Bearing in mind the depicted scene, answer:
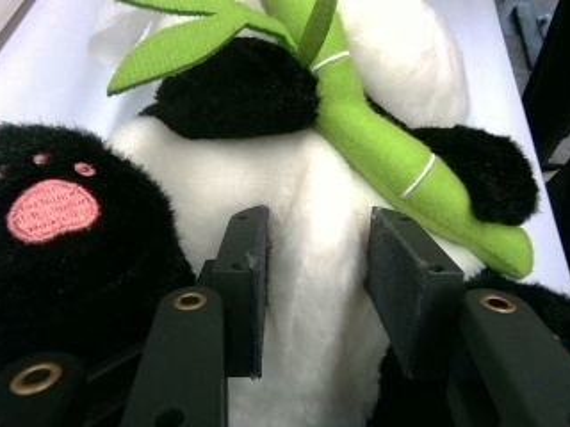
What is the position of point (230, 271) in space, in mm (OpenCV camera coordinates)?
(-10, 11, 73)

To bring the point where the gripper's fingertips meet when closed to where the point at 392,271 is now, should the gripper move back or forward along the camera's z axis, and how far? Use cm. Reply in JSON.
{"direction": "back", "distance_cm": 2.8}

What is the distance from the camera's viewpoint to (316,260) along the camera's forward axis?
0.094 m

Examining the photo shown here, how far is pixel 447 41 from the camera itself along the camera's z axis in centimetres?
14.5

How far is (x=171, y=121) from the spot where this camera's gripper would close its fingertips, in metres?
0.055

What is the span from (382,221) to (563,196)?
0.314 meters

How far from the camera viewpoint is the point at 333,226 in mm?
97

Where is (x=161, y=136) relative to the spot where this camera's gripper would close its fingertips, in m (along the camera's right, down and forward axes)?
(-0.047, -0.031, 0.003)

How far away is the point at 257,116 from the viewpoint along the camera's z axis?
10.2cm

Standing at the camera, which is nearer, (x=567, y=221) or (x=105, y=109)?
(x=105, y=109)

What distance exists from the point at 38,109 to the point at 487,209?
0.265 meters

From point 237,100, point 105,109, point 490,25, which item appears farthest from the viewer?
point 490,25

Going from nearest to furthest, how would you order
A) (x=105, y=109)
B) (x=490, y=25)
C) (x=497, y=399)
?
(x=497, y=399) < (x=105, y=109) < (x=490, y=25)

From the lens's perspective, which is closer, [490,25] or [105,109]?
[105,109]

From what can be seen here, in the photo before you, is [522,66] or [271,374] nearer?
[271,374]

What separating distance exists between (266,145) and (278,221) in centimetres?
2.3

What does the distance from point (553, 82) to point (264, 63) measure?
42.8 cm

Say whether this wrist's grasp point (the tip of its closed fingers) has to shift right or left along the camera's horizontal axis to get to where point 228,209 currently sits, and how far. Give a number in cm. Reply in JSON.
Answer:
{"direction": "left", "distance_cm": 2.5}

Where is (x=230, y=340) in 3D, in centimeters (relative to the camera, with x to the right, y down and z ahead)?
(-1.0, 2.4, 7.3)

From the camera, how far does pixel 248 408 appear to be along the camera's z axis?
0.091m

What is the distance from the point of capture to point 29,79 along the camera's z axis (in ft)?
0.838

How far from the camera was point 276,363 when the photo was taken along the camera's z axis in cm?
9.2

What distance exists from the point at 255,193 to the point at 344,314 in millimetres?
40

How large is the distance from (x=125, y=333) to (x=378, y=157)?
0.229 ft

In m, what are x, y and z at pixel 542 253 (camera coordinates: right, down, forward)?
(0.137, 0.021, 0.204)

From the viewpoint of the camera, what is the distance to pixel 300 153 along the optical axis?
4.23 inches

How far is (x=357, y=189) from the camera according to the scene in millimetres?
104
